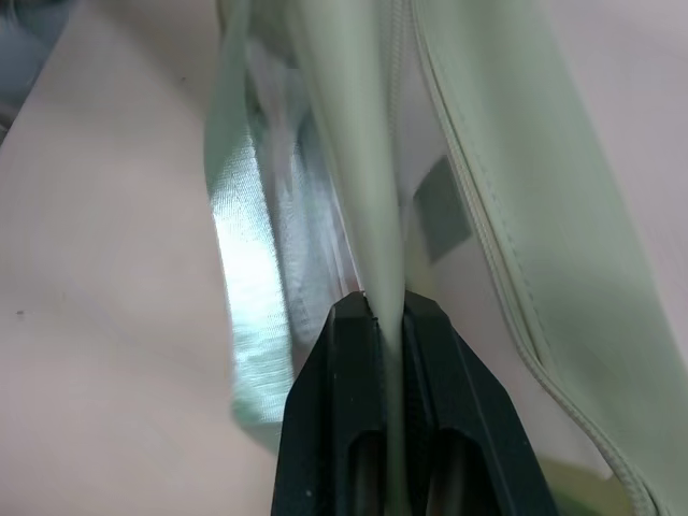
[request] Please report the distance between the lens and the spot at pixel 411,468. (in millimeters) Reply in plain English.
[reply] Maybe 69 mm.
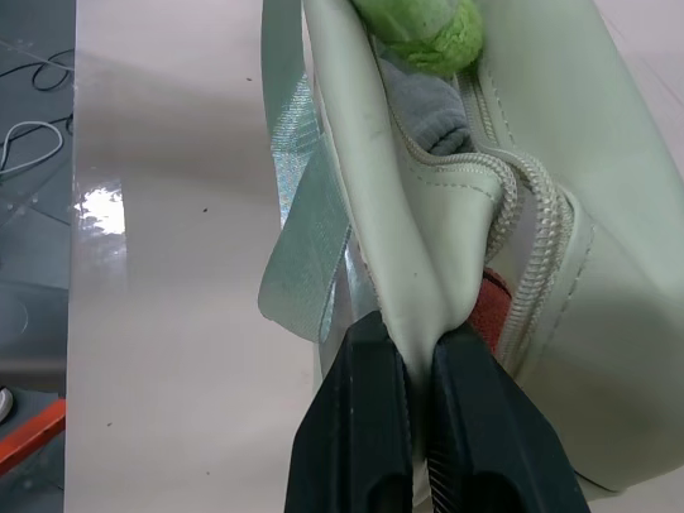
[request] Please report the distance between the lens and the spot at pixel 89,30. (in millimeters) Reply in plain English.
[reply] Maybe 379 mm.
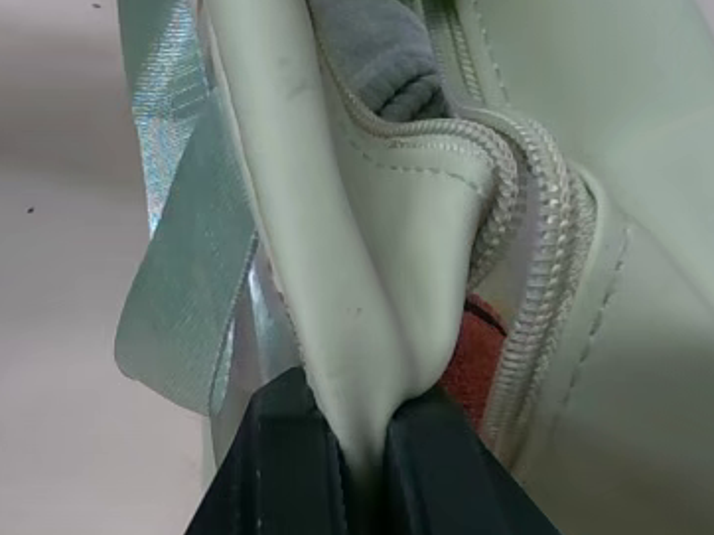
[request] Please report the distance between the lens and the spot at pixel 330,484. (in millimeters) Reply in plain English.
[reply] Maybe 67 mm.
